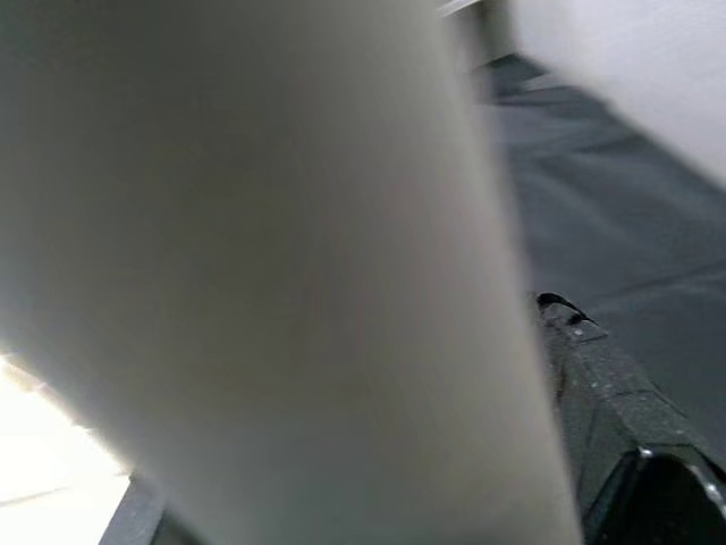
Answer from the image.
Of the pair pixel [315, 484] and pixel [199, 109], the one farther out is pixel [315, 484].
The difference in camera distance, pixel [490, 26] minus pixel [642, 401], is 68.2 centimetres.
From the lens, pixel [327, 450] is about 5.9 centimetres away.
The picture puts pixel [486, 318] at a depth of 5.1 centimetres.
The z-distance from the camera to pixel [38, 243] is 4.5 centimetres.
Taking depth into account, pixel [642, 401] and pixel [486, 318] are 2.8 centimetres apart.
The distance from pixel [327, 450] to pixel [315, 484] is 0.7 centimetres.
